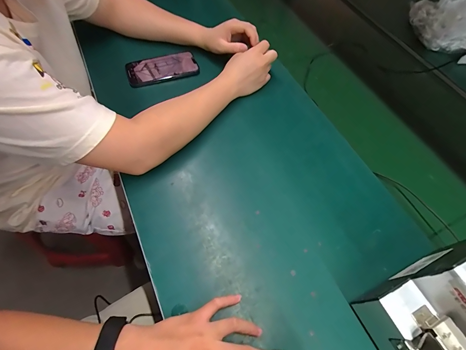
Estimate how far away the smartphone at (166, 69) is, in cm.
61.2
